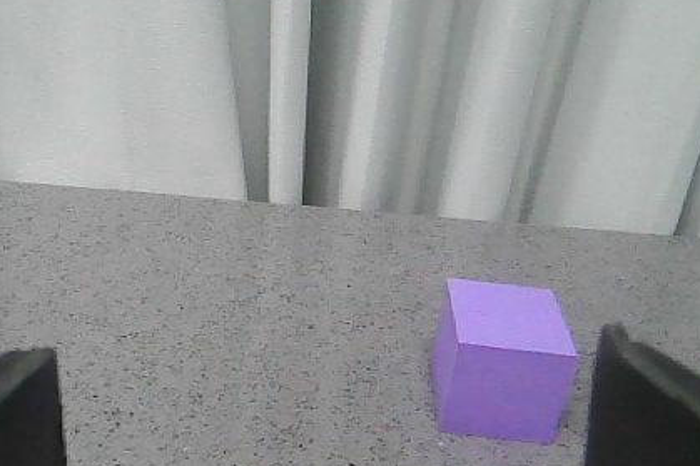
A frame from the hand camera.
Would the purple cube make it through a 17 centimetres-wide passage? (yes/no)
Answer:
Yes.
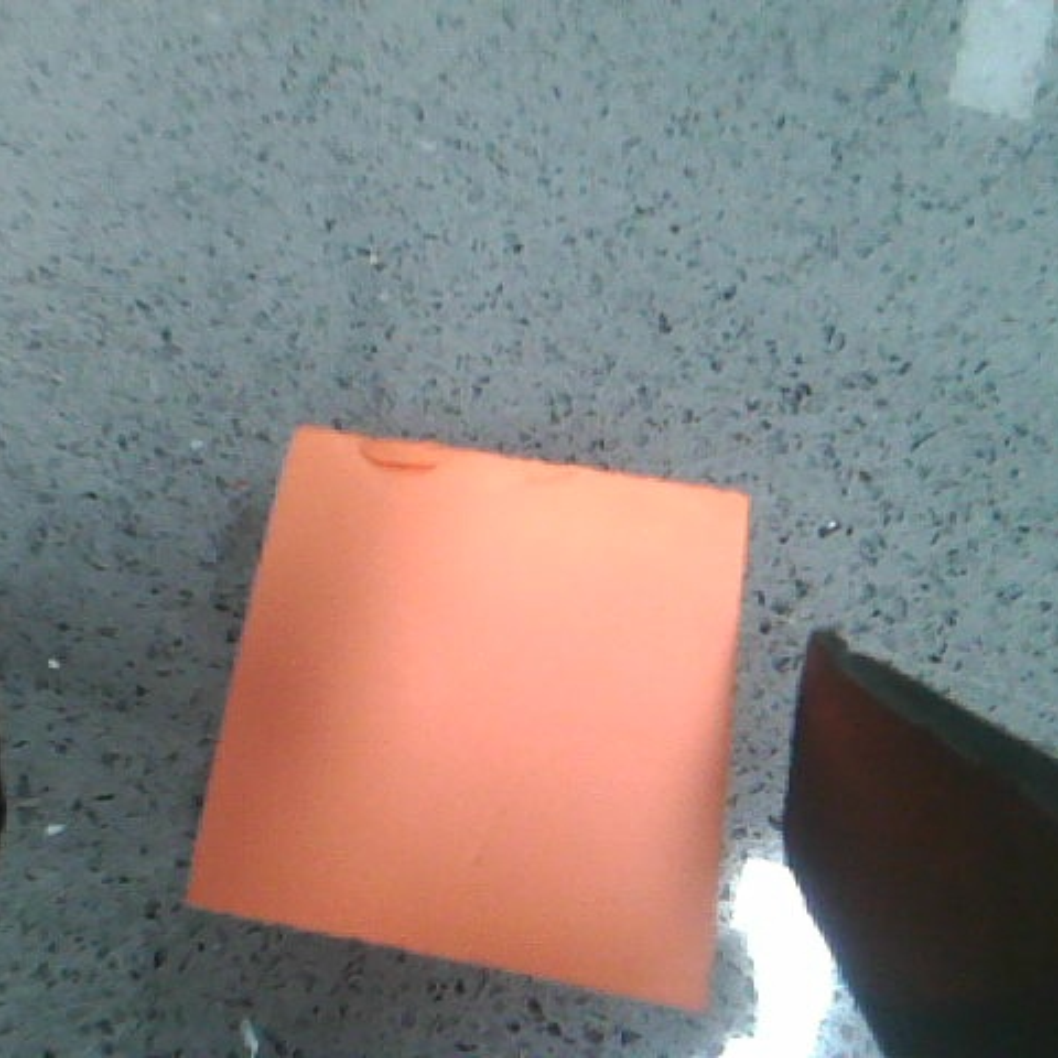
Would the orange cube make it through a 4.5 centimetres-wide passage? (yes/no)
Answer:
No.
